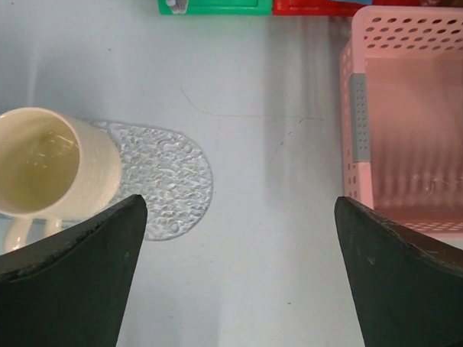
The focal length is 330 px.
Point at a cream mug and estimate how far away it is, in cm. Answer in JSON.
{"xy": [43, 161], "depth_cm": 34.3}
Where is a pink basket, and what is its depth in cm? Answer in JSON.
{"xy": [444, 64], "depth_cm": 38.2}
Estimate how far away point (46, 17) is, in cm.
37.2
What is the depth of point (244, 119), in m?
0.365
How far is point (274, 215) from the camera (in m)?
0.353
